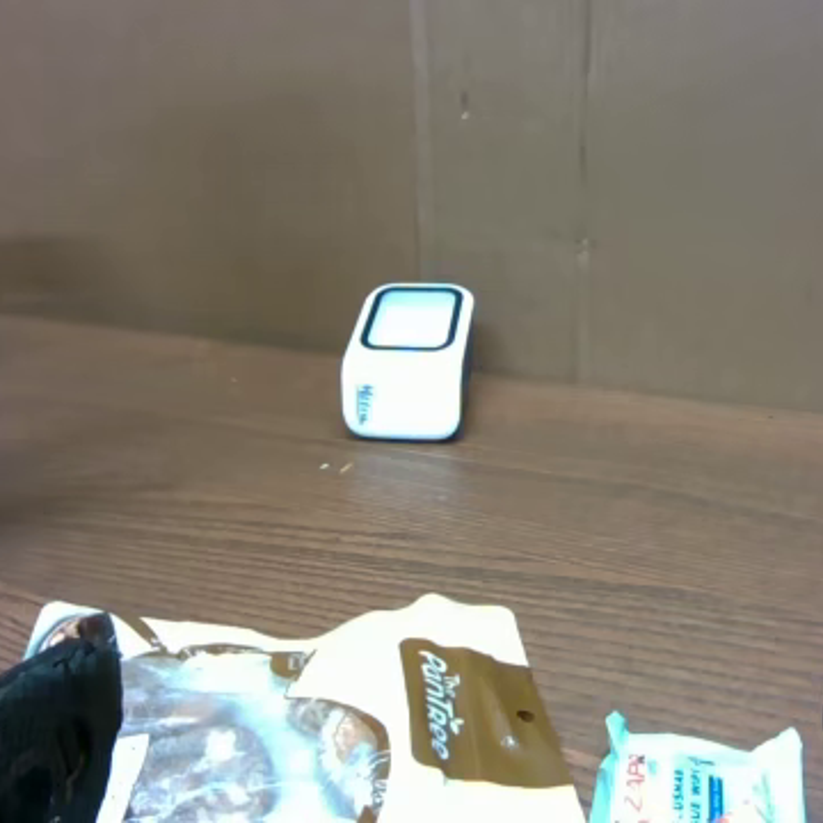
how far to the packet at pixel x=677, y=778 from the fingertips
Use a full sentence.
The gap between the jaw tips and the packet at pixel x=677, y=778 is about 20.3 centimeters.
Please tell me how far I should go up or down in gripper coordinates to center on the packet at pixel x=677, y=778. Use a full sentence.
In the gripper's frame, the vertical correction needed to align with the packet at pixel x=677, y=778 is 15.5 centimeters down.
